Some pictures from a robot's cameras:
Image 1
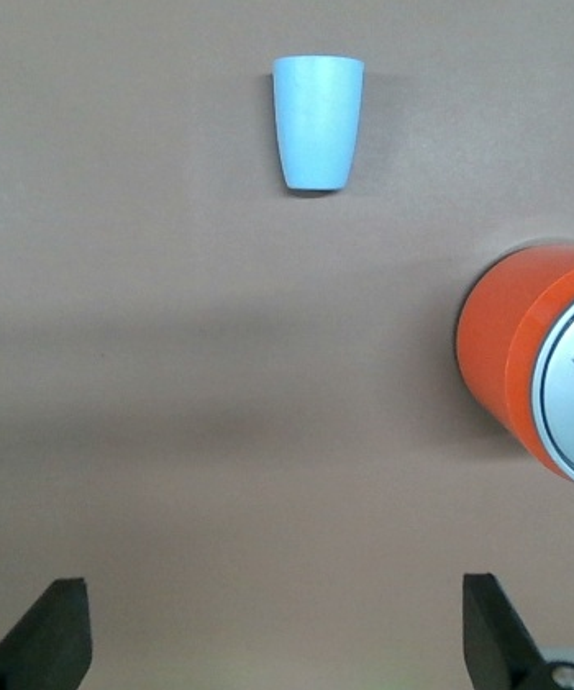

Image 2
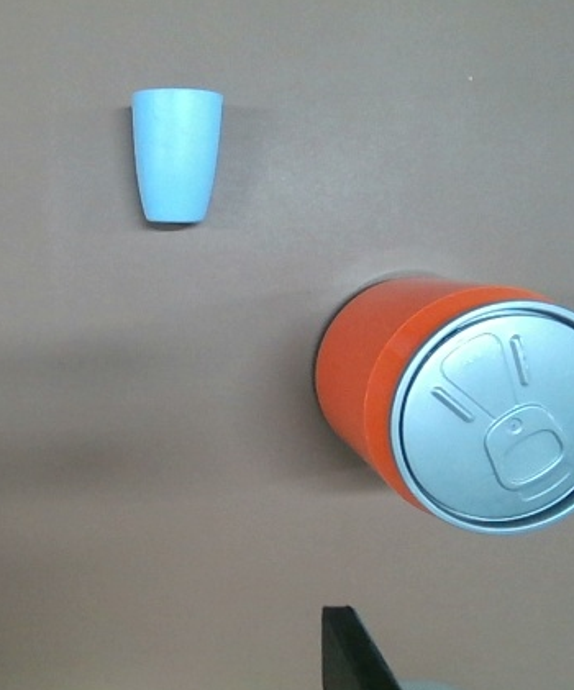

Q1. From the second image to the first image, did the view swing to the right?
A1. no

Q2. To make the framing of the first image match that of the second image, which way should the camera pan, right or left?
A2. right

